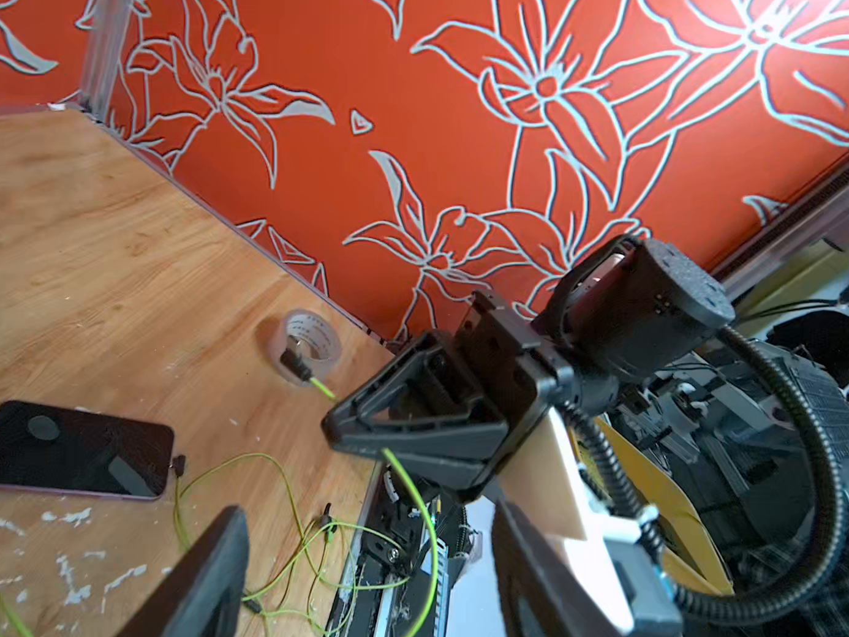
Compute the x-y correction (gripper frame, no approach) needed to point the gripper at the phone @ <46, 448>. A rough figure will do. left 28 cm, then down 19 cm
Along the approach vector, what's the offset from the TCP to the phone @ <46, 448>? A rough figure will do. 20 cm
